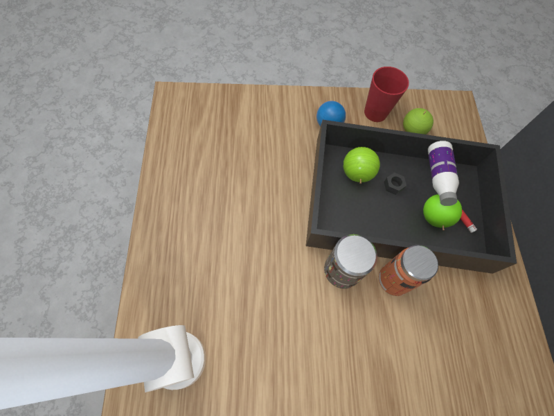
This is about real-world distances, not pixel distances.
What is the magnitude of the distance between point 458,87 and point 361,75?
1.723 ft

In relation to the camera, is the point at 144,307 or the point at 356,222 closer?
the point at 144,307

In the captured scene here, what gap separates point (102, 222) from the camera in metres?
1.54

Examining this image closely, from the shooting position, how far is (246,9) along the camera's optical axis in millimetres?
2126

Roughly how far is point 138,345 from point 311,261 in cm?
37.3

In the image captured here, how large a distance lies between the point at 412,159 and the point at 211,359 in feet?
1.97

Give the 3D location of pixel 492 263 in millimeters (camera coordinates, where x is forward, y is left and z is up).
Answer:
(679, -401, -103)

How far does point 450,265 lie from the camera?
720mm

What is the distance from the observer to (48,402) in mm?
1261

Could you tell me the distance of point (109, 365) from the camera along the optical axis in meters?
0.37

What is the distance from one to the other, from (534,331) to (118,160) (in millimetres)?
1624

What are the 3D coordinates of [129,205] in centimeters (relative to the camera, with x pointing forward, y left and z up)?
(157.9, 64.1, 1.1)

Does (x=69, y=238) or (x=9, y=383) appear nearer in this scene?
(x=9, y=383)

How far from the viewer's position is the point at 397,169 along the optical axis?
2.683ft

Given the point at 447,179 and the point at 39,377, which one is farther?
the point at 447,179

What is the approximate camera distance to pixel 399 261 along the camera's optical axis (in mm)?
614

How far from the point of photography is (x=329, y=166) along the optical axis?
812mm
